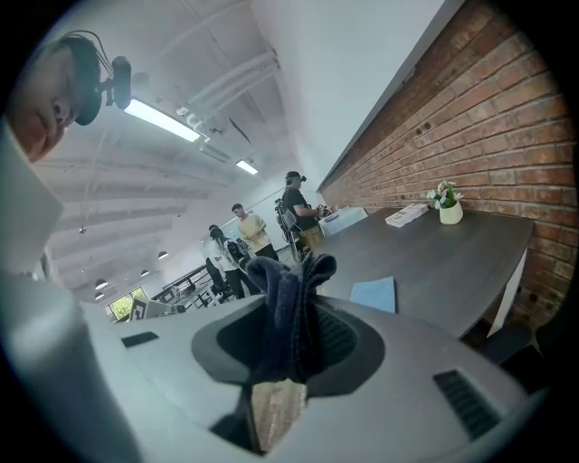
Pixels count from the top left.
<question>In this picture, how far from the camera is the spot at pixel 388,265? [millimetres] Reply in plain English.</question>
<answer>The distance from the camera to the spot at pixel 388,265 is 472 millimetres.</answer>
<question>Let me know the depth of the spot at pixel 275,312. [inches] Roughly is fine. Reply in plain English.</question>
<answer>The z-distance from the camera to the spot at pixel 275,312 is 3 inches.</answer>
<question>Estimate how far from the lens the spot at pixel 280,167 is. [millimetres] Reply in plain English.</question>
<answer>The spot at pixel 280,167 sits 4766 millimetres from the camera.</answer>
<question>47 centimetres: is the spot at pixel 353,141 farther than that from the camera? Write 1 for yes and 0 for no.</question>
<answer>1</answer>
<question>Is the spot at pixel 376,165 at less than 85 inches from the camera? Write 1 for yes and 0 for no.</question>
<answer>1</answer>
